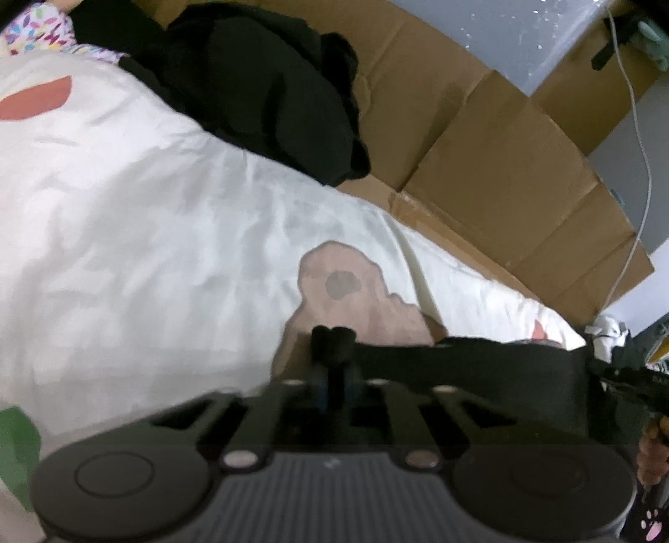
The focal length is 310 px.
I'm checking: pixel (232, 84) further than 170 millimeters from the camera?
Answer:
Yes
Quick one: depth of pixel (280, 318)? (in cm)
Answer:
I'd estimate 18.3 centimeters.
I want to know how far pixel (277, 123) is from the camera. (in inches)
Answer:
Looks like 9.7 inches.
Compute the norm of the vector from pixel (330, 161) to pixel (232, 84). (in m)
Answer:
Estimated: 0.124 meters.
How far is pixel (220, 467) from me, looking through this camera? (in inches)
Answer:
2.2 inches from the camera.
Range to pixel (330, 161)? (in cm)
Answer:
About 28.4 centimeters from the camera.
